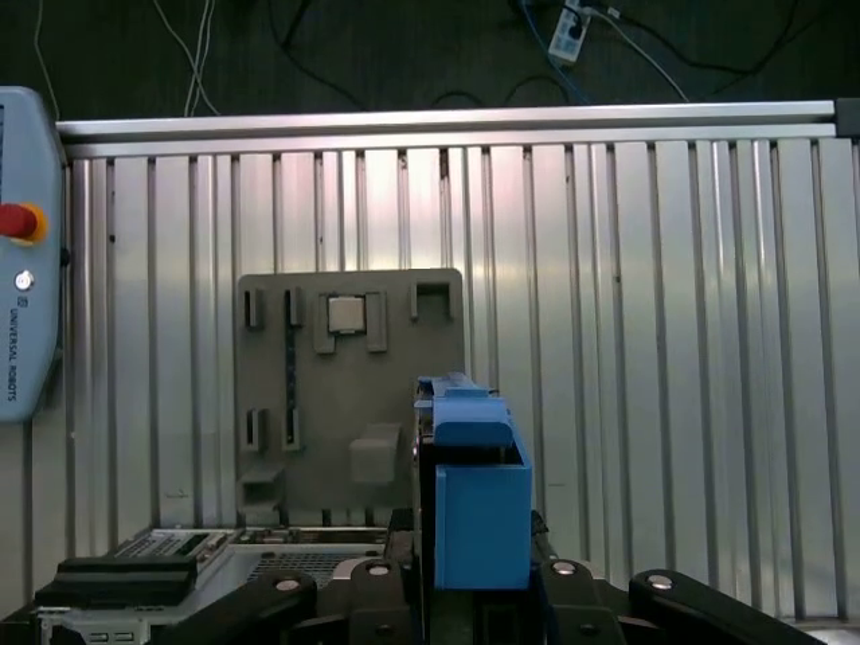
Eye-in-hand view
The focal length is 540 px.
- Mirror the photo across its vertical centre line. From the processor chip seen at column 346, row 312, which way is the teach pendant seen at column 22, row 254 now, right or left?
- right
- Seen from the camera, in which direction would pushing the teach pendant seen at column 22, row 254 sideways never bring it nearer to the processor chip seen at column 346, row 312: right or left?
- left
